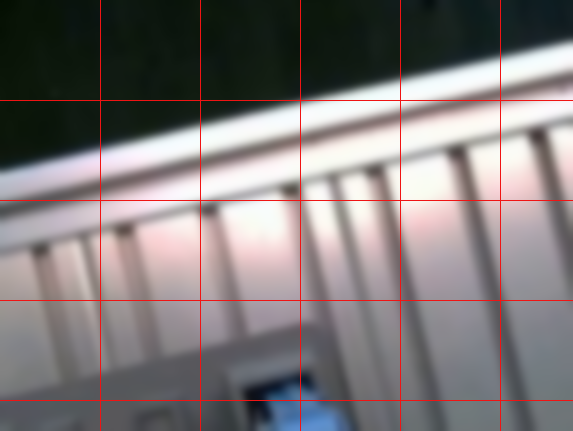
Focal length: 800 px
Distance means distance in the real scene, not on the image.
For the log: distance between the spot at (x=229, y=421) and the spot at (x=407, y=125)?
About 16.0 centimeters.
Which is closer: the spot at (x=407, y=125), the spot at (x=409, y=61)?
The spot at (x=407, y=125).
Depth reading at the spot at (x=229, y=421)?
About 34.9 centimeters.
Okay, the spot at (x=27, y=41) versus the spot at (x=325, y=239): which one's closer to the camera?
The spot at (x=325, y=239).
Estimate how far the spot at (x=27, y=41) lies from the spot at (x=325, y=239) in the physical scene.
About 95.0 centimeters.
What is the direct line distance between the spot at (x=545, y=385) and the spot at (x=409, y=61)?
About 91.9 centimeters.
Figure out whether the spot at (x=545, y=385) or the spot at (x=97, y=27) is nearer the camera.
The spot at (x=545, y=385).
